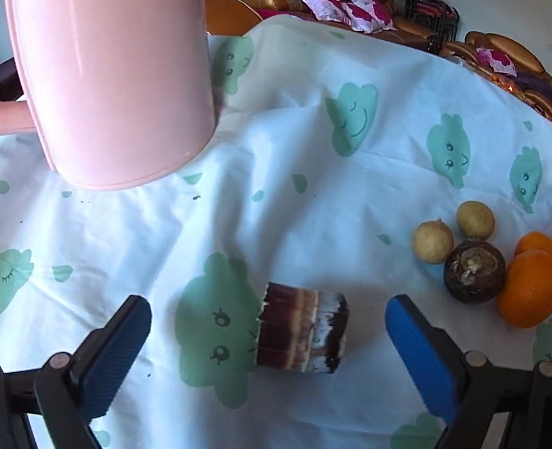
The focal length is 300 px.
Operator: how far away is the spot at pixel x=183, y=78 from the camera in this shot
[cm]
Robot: 15.6
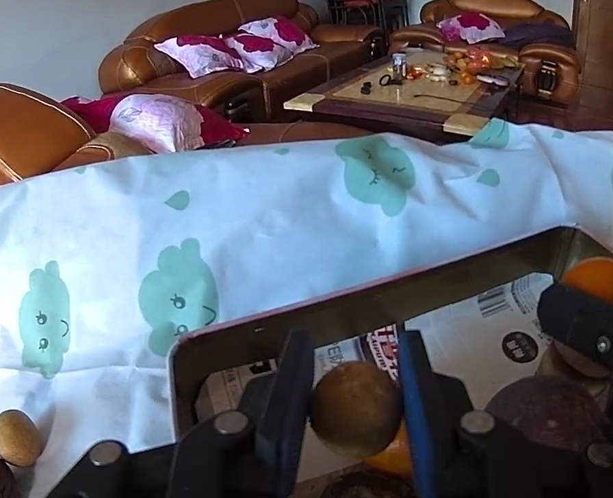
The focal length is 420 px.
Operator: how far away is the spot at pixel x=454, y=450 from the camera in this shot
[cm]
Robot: 7.3
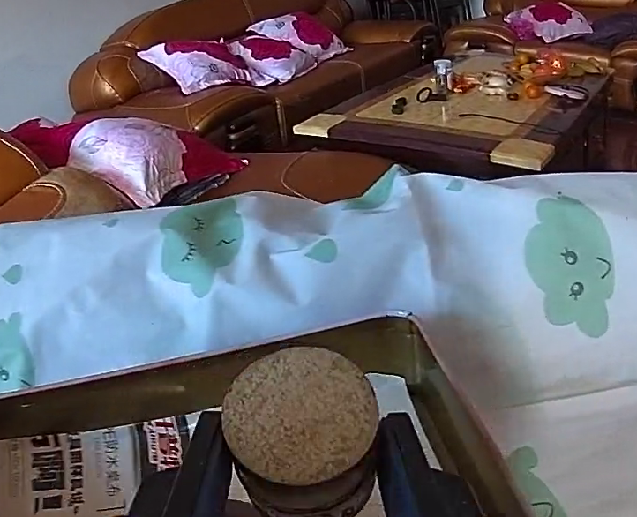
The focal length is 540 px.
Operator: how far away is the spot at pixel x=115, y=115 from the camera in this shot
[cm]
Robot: 210.9
